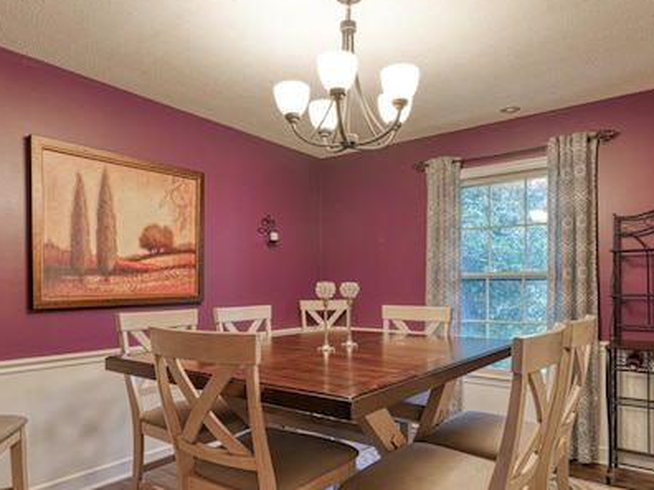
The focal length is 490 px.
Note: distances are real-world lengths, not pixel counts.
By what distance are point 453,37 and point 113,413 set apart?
2.84 meters

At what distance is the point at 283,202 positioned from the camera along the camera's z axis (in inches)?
167

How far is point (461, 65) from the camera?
2.75 meters

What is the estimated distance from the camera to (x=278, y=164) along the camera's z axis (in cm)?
424

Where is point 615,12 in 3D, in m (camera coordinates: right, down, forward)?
(1.28, -1.02, 2.23)

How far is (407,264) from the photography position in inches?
160

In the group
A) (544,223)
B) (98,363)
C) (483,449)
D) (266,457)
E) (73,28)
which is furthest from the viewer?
(544,223)

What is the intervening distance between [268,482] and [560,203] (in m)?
2.78

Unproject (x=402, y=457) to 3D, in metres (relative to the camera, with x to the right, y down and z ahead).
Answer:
(0.25, 0.71, 1.56)

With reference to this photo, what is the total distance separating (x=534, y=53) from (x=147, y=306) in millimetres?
2691

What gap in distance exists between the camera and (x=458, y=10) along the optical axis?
222cm

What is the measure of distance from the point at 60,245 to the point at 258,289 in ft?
5.15

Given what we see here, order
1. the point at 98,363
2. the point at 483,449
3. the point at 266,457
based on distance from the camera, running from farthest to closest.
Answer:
1. the point at 98,363
2. the point at 483,449
3. the point at 266,457

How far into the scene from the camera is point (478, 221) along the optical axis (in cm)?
383

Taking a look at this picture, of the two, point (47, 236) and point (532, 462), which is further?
point (47, 236)

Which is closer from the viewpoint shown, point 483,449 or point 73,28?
point 483,449

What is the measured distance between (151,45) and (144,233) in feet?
3.73

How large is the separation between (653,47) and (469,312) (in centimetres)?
206

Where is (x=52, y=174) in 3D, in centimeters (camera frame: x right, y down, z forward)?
(-151, -38, 274)

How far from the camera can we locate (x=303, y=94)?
2095mm

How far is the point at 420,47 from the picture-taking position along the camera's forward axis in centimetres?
254

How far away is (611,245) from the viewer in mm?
3150

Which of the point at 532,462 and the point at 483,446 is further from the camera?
the point at 483,446
